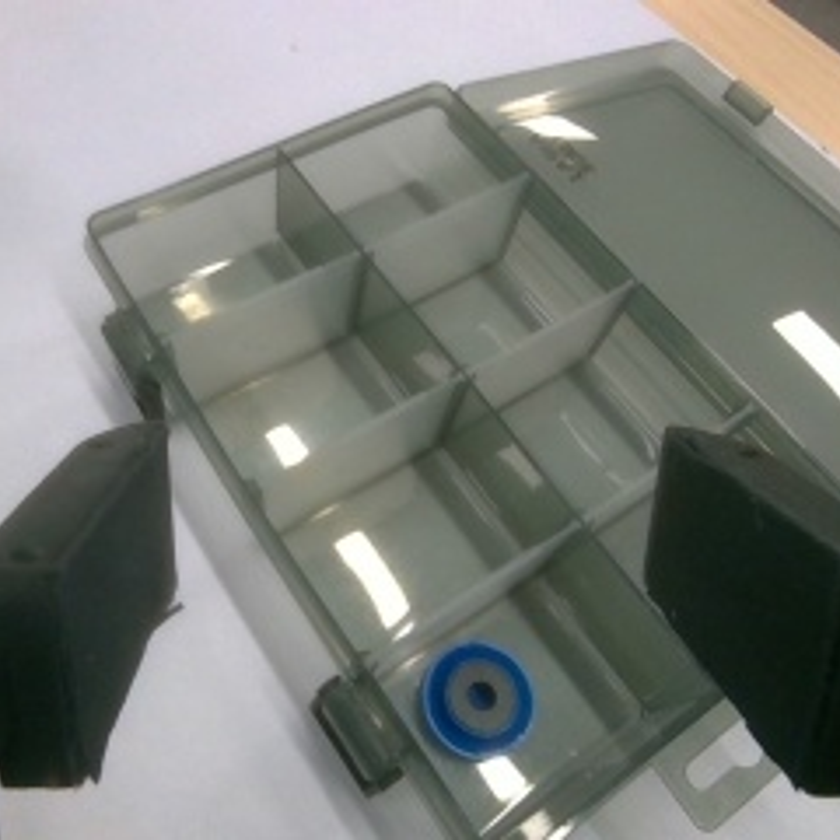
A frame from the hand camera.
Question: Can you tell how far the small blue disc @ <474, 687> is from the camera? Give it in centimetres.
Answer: Around 19.8 cm

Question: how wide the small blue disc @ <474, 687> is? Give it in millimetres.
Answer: Around 28 mm

